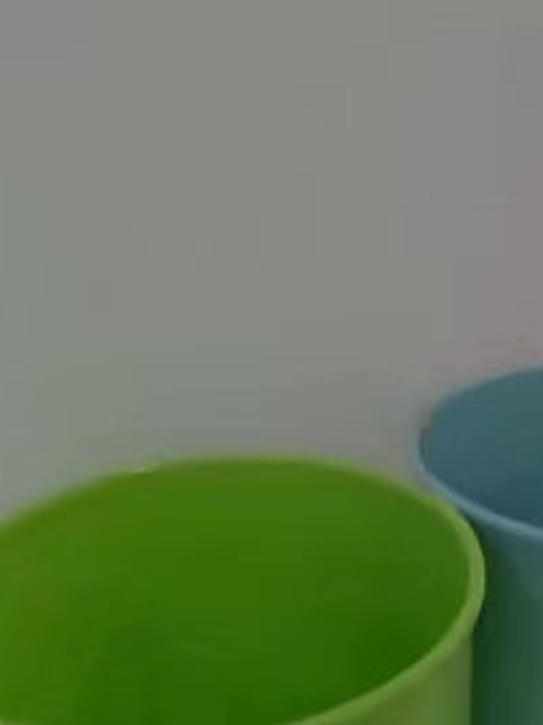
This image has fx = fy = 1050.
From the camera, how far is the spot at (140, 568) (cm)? The spot at (140, 568) sits about 38.6 centimeters away.
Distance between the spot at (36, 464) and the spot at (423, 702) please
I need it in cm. My estimate is 25.6 centimeters.
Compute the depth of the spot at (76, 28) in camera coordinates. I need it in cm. 43.2 centimeters or so.
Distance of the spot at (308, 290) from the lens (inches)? 19.7 inches.
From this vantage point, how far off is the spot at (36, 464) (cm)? Maybe 47.2 centimeters.
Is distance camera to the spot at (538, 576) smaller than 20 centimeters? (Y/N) N.
